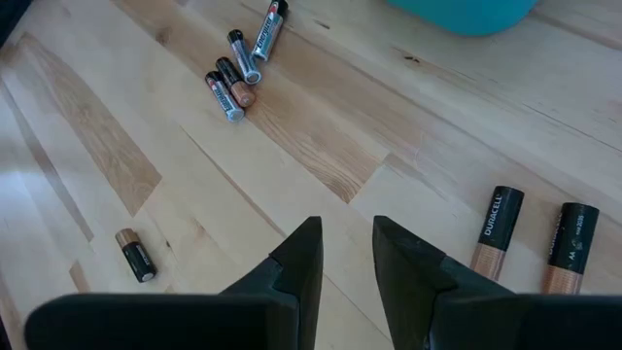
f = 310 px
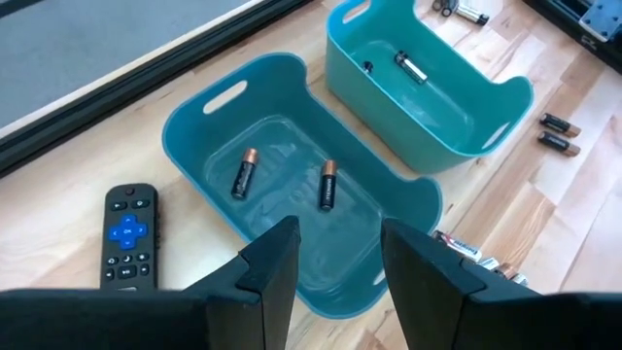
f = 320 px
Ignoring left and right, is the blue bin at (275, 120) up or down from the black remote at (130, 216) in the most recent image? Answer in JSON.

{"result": "up"}

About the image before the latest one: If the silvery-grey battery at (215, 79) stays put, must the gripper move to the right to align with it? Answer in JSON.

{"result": false}

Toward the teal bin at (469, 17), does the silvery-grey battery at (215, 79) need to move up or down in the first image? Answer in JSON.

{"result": "up"}

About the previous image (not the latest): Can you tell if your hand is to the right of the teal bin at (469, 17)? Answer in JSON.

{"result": false}

